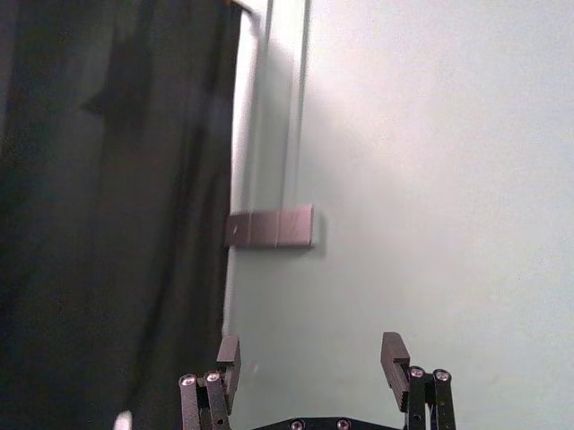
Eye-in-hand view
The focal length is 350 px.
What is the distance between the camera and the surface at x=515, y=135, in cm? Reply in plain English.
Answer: Roughly 62.6 cm.
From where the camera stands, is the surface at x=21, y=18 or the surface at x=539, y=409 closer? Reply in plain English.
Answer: Pretty sure it's the surface at x=539, y=409.
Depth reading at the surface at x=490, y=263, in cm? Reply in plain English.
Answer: It's about 61.4 cm away.
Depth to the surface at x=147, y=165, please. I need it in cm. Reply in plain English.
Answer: Somewhere near 84.3 cm.
